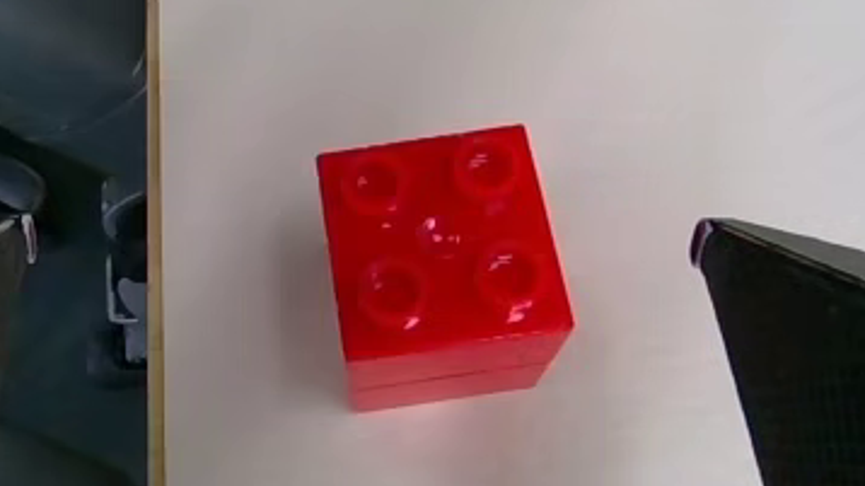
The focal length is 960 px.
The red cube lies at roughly 12.8 centimeters from the camera.
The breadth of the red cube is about 3.0 centimeters.
